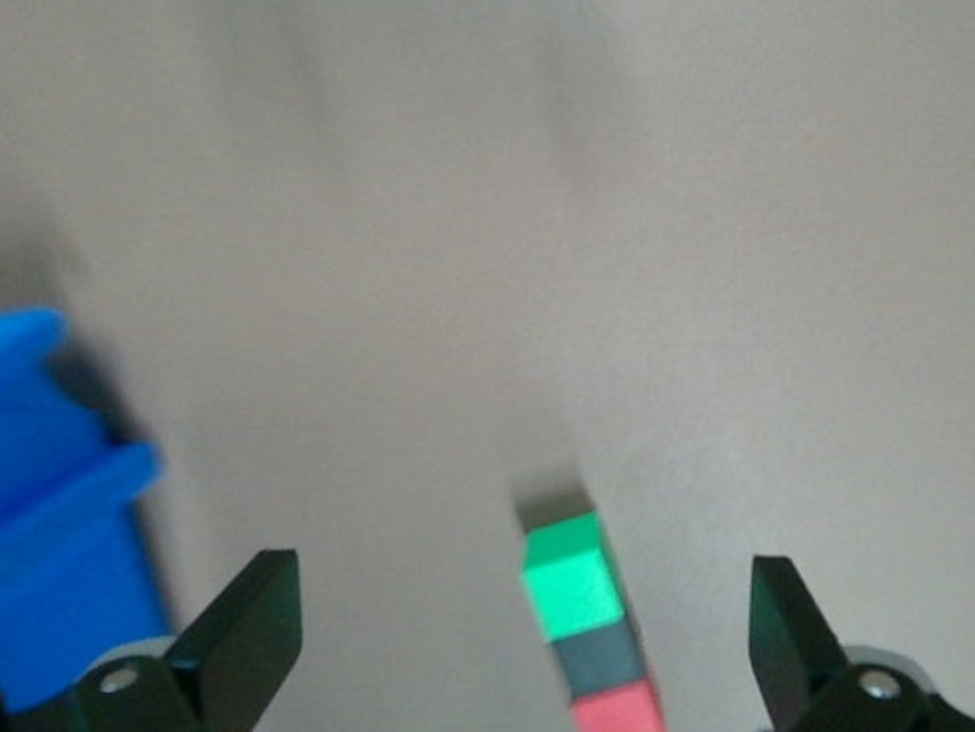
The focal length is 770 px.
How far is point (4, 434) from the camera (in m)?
0.28
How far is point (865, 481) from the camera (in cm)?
34.8
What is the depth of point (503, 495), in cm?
34.9
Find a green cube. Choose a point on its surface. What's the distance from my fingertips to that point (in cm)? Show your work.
Where the fingertips would meet: at (527, 603), depth ≈ 16.4 cm
Green cube: at (566, 572), depth ≈ 31.8 cm
Forward = object depth - fingertip depth = 31.8 - 16.4 = 15.4 cm
Right of the fingertips ≈ 0.7 cm
Down from the fingertips ≈ 4.5 cm
Straight-line distance = √(forward² + right² + down²) = √(15.4² + 0.7² + 4.5²) = 16.1 cm
